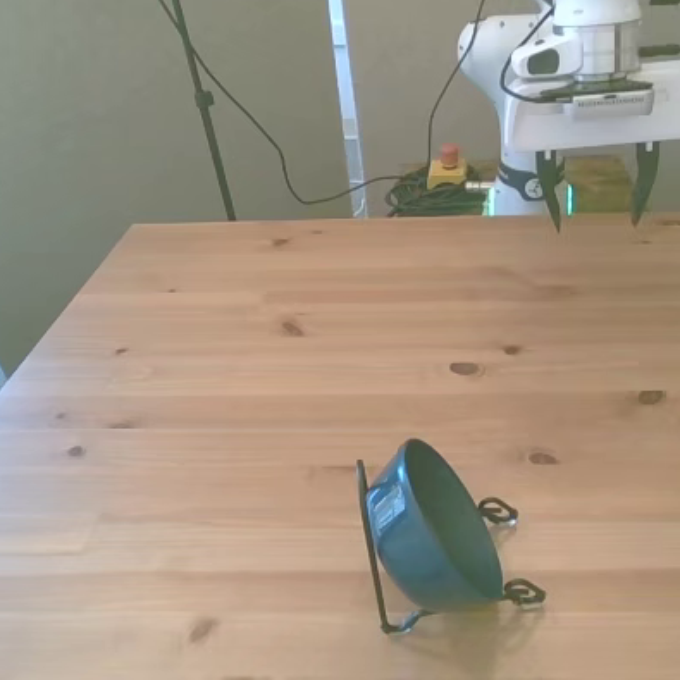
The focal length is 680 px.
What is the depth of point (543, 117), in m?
0.70
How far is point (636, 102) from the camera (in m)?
0.69
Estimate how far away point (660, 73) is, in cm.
67.8
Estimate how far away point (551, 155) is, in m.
0.72
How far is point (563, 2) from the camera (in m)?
0.65
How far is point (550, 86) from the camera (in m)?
0.68
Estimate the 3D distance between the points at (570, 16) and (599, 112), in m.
0.10
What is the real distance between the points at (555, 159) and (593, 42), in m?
0.13
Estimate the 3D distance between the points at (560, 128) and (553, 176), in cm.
5.4
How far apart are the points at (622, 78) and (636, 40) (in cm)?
3.9
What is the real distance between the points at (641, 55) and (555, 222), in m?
0.19
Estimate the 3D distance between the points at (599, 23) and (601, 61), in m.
0.04
